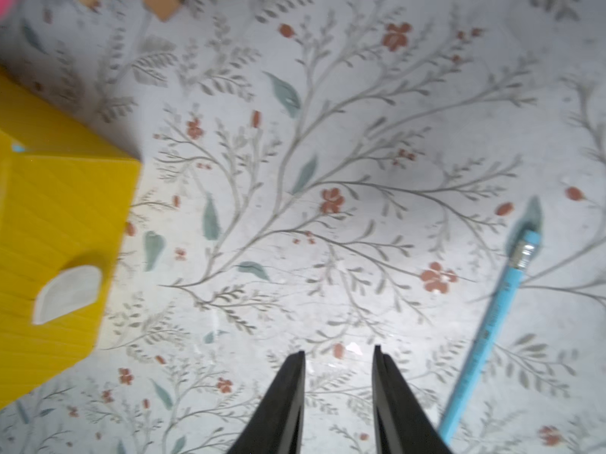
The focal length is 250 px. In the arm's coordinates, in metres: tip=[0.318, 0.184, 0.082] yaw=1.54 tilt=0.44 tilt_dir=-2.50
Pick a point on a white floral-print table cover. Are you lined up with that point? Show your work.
White floral-print table cover: at (342, 157)
Spot straight below the gripper: (373, 295)
Offset right in the picture ≈ -0.019 m
Offset up in the picture ≈ 0.078 m
Picture right, in the arm's axes = (cos(yaw), sin(yaw)) = (cos(1.54), sin(1.54)) = (0.031, 1.000)
Picture up, in the arm's axes = (-sin(yaw), cos(yaw)) = (-1.000, 0.031)
Move = offset right * picture right + offset up * picture up = -0.019 * (0.031, 1.000) + 0.078 * (-1.000, 0.031) = (-0.079, -0.017) m
Target = tip + move = (0.318, 0.184) + (-0.079, -0.017) = (0.239, 0.167) m
Length of the move = sqrt((-0.079)^2 + (-0.017)^2) = 0.081 m
Lined up (within 0.02 m)? 0.081 >= 0.02, so no
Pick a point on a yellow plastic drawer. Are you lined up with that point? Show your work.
Yellow plastic drawer: at (47, 236)
Spot straight below the gripper: (373, 295)
Offset right in the picture ≈ -0.190 m
Offset up in the picture ≈ 0.033 m
Picture right, in the arm's axes = (cos(yaw), sin(yaw)) = (cos(1.54), sin(1.54)) = (0.031, 1.000)
Picture up, in the arm's axes = (-sin(yaw), cos(yaw)) = (-1.000, 0.031)
Move = offset right * picture right + offset up * picture up = -0.190 * (0.031, 1.000) + 0.033 * (-1.000, 0.031) = (-0.039, -0.189) m
Target = tip + move = (0.318, 0.184) + (-0.039, -0.189) = (0.279, -0.005) m
Length of the move = sqrt((-0.039)^2 + (-0.189)^2) = 0.193 m
Lined up (within 0.02 m)? 0.193 >= 0.02, so no
